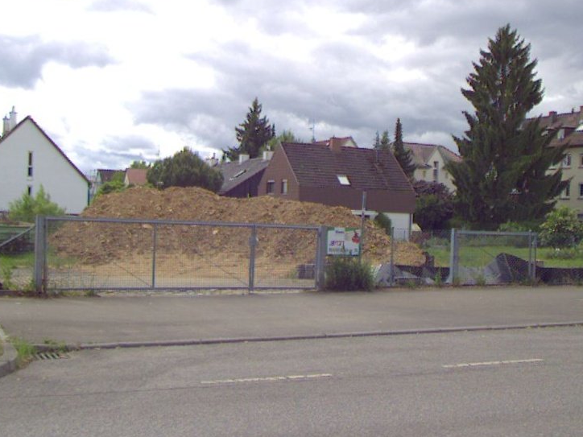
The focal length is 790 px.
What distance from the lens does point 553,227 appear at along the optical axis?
6560 cm

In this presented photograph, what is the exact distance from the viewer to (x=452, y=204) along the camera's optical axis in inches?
3046

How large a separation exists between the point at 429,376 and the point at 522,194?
2645 inches

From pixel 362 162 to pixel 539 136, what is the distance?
641 inches

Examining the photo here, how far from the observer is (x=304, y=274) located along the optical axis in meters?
19.9

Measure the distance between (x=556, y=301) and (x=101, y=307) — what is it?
855 centimetres

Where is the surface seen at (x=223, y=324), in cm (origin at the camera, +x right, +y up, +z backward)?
(-99, -147, -1139)

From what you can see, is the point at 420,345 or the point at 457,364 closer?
the point at 457,364

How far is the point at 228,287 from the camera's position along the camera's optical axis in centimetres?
1569

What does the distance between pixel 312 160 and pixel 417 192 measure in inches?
691

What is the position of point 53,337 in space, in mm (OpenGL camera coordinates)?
(-2975, -1433, -9778)

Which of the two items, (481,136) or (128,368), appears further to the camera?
(481,136)

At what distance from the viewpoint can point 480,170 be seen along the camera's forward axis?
243 feet

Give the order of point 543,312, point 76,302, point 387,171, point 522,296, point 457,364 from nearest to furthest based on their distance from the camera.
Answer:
point 457,364
point 76,302
point 543,312
point 522,296
point 387,171

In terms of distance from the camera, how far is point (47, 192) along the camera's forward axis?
214ft

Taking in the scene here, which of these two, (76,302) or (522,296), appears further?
(522,296)

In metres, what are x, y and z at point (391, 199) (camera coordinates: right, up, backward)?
(8.53, 1.59, -68.05)

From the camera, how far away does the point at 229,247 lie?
28.4 metres

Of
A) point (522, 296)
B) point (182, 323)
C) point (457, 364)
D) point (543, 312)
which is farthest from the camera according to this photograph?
point (522, 296)

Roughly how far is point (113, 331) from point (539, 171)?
2674 inches

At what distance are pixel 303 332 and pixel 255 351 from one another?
1.76 m

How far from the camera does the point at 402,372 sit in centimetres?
843

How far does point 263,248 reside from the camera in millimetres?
28635
